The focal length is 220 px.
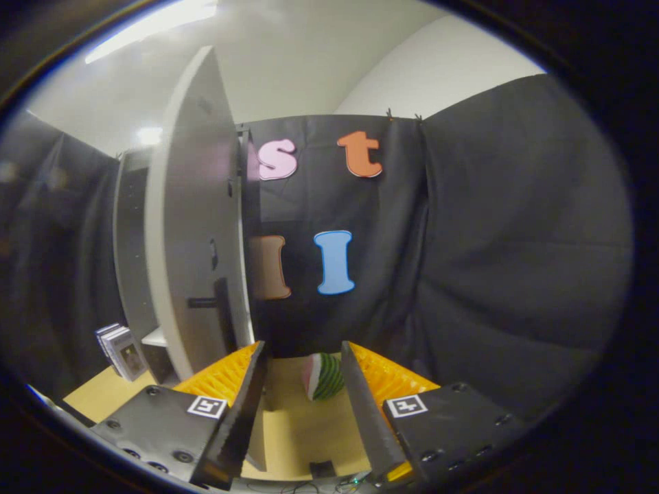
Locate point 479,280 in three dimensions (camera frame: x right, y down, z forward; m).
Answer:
(0.536, 0.130, 0.664)

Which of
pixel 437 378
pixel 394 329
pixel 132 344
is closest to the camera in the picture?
pixel 132 344

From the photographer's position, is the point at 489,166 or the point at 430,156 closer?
the point at 489,166

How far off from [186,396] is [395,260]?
940 millimetres

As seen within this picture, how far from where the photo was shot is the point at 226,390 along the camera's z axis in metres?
0.075

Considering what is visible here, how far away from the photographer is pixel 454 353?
2.358 ft

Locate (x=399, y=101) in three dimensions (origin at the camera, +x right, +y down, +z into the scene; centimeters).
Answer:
(44.9, -101.7, 104.0)

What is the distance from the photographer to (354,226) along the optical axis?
0.943 m

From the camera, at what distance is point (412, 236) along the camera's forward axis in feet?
3.125

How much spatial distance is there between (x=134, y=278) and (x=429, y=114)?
139.9 cm

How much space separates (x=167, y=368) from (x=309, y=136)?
1.226 meters

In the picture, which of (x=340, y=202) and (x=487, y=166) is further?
(x=340, y=202)

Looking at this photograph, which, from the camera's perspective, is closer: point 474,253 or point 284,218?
point 474,253

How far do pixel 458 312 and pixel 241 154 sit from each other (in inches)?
37.00

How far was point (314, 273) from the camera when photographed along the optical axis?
95.6 centimetres

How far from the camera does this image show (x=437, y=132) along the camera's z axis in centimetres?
82.2

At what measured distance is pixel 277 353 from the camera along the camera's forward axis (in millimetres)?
984

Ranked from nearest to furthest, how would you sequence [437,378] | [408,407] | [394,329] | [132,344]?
[408,407], [132,344], [437,378], [394,329]

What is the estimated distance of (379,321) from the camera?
97.7cm

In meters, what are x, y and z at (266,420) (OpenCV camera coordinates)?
(-0.184, 0.621, 0.476)

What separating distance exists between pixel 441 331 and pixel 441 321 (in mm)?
49

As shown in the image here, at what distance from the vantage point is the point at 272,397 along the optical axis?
23.80 inches

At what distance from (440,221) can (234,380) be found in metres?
0.964
